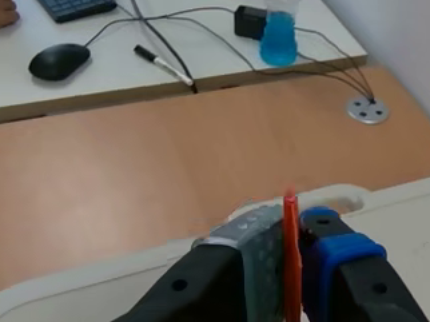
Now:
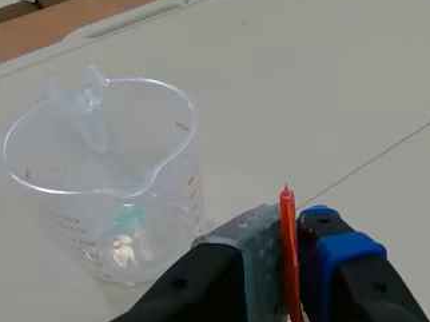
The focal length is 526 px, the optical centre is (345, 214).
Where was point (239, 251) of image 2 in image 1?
on the gripper
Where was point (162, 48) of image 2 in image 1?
hidden
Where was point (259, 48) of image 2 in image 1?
[428, 292]
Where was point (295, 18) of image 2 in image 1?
out of view
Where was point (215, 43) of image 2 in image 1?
hidden
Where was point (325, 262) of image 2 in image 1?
on the gripper
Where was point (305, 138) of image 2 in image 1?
out of view
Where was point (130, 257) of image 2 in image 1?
out of view
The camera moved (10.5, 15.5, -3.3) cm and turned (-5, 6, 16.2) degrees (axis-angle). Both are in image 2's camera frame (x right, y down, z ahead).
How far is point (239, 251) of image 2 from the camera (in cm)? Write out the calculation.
Same point in image 1: it moves with the camera, so can't triangulate
Estimated depth ~ 10.2 cm
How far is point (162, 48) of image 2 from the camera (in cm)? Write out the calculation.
Same point in image 1: hidden, so can't triangulate
Estimated depth ~ 44.3 cm
